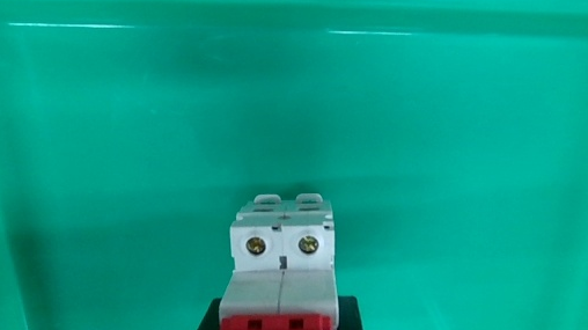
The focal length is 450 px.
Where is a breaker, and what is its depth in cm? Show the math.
Location: (280, 300)
Edge pixels: (219, 314), (338, 312)
Size in the image = √((338 − 219)² + (314 − 312)²) = 119 px
True size ≈ 3.7 cm
Distance from the camera = focal length × true size ÷ size in the image = 450 × 3.7 ÷ 119 = 14.0 cm
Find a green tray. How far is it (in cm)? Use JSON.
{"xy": [480, 118], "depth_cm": 20.0}
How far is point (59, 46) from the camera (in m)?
0.181
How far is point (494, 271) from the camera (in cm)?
22.8
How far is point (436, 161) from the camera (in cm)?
20.6
